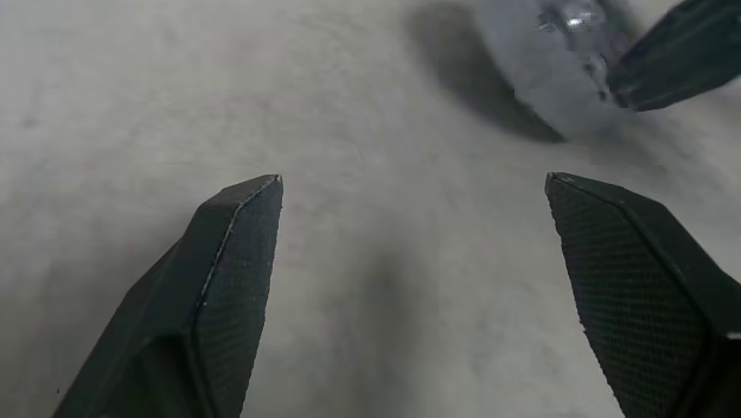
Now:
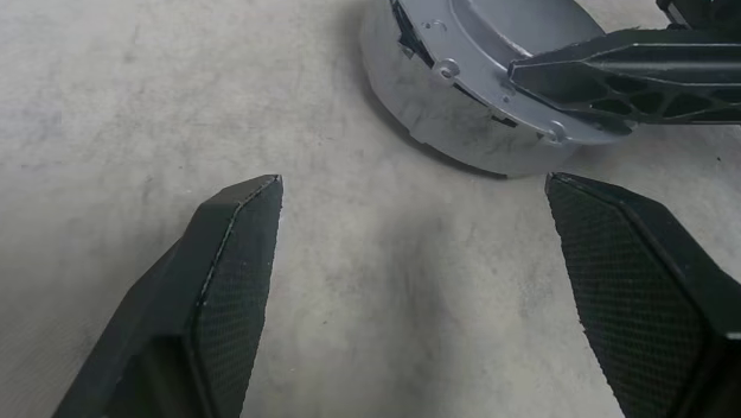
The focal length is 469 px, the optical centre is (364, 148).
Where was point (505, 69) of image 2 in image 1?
moved
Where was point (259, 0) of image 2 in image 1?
[181, 42]
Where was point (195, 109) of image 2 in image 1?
[109, 176]
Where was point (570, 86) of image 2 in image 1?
moved
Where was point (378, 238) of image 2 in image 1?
[321, 301]
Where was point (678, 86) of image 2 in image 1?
moved
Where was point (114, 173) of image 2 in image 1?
[12, 265]
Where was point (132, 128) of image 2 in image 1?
[34, 208]
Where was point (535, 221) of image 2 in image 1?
[488, 258]
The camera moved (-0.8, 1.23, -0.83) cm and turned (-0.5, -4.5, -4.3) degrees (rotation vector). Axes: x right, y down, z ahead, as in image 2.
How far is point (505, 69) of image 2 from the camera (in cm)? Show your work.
In image 1: it moved, so can't triangulate
Depth: about 13.5 cm
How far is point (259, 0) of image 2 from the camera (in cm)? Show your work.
In image 1: (181, 42)
Lens distortion: small
With the camera's turn undone = (181, 42) rotated by (0.5, 4.5, 4.3) degrees = (230, 29)
Shift in x = 230 - 259 = -29 px
Pixels from centre = 230 - 364 = -134 px
Depth = (focal length * move right - pixels from centre * move ahead) / shift = (469 * (-0.8) - (-134) * (-0.83)) / (-29) = (-375.2 - 111.22) / (-29) = -486.42 / (-29) = 16.8 cm
